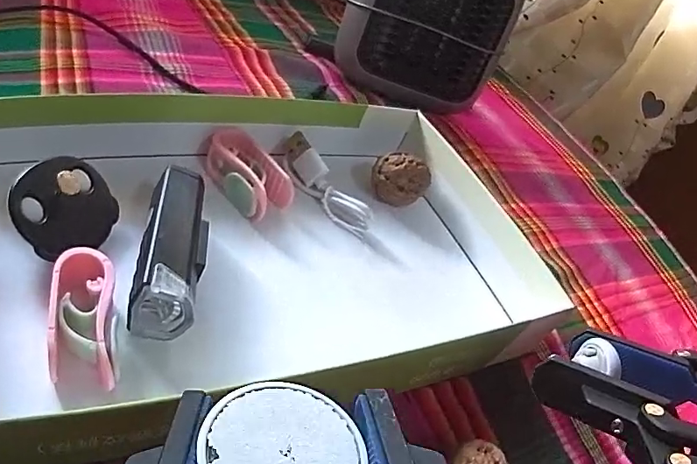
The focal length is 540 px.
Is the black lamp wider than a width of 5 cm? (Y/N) N
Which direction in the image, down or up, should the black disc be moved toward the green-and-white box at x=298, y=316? down
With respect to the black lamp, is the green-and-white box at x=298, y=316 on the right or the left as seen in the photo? right
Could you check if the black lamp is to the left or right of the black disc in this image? right
